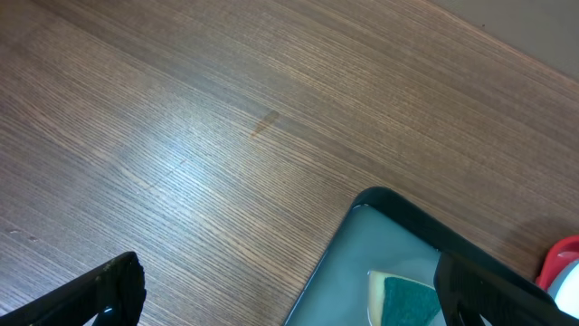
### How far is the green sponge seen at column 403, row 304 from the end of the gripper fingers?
17.4 cm.

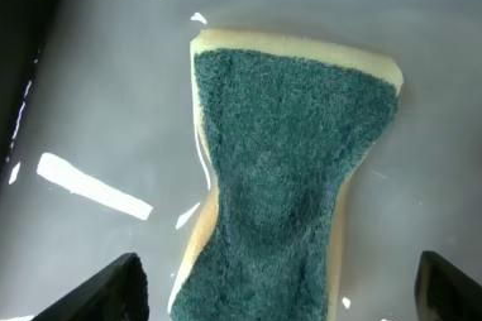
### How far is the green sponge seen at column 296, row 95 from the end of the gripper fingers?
4.2 cm.

